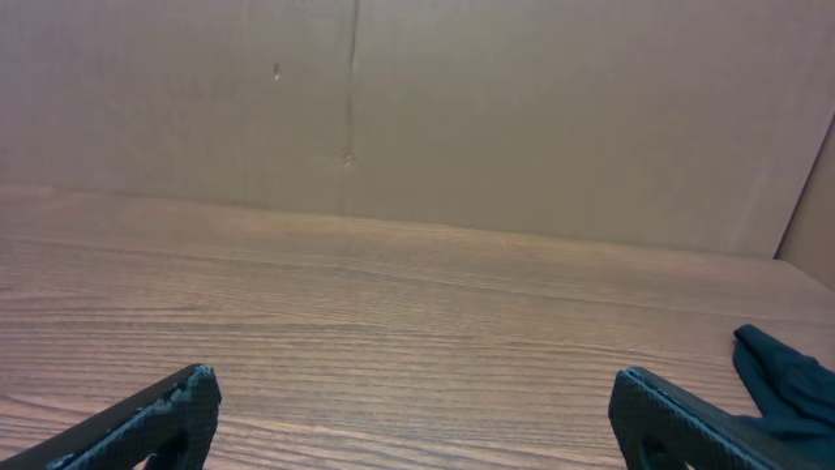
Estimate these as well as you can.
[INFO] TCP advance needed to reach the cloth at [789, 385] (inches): 7.7
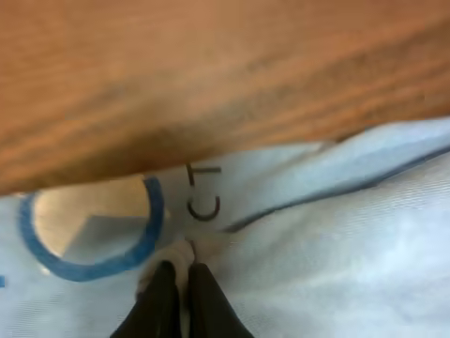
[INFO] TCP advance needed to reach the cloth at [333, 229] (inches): 1.0
